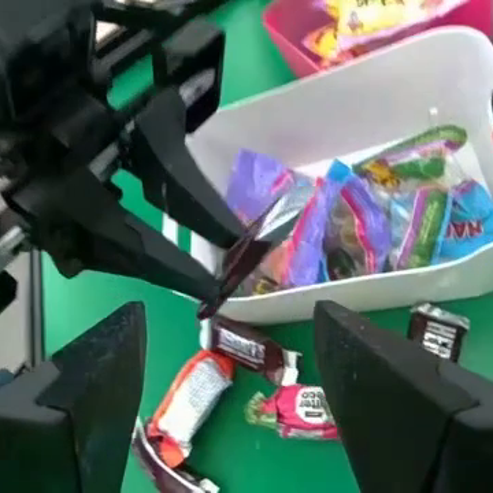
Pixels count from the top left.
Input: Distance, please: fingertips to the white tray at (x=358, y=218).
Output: 17.8 cm.
